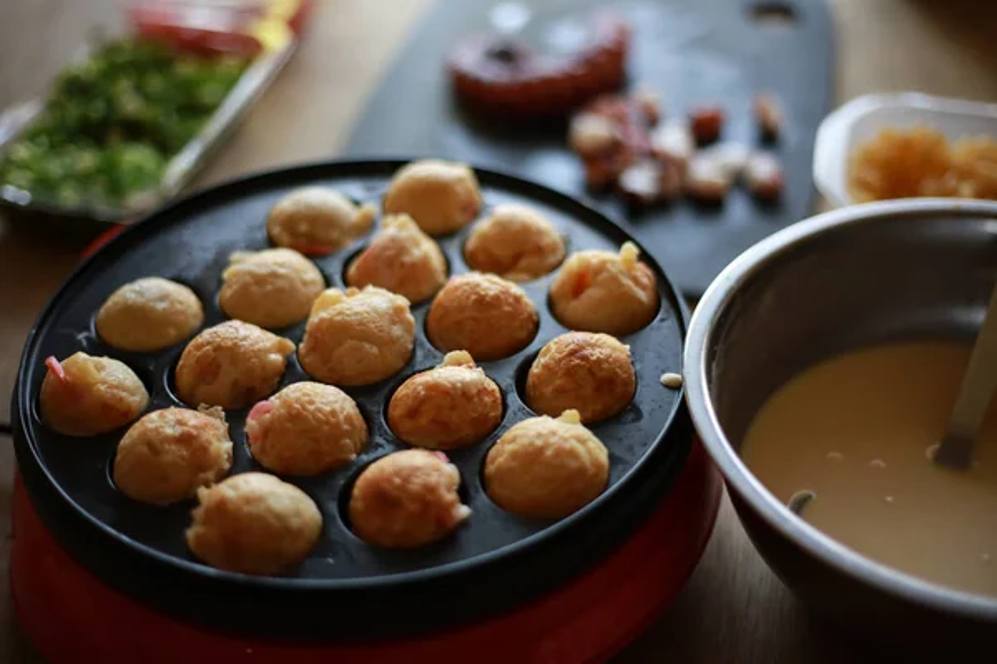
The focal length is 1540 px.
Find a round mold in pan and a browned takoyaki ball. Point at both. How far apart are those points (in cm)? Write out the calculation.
Round mold in pan: at (338, 560), depth ≈ 48.6 cm
Browned takoyaki ball: at (255, 525), depth ≈ 48.2 cm
Gap in the image plane ≈ 2.8 cm
Depth gap = 48.6 − 48.2 = 0.4 cm
Total distance = √(gap in the image plane² + depth gap²) = √(2.8² + 0.4²) = 2.8 cm
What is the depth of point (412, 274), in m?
0.590
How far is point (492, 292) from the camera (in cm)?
56.6
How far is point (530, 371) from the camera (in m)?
0.549
